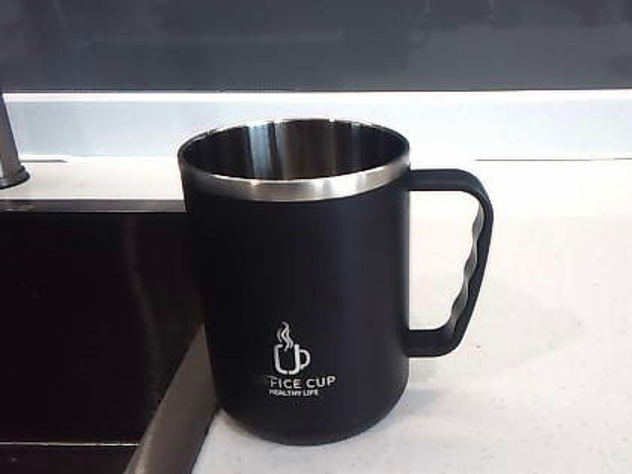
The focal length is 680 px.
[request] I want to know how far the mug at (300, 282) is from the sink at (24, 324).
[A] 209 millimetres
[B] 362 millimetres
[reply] [B] 362 millimetres
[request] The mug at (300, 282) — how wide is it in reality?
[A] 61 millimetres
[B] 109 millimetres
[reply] [B] 109 millimetres
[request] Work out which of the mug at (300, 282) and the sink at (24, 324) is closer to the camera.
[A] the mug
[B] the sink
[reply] [A] the mug
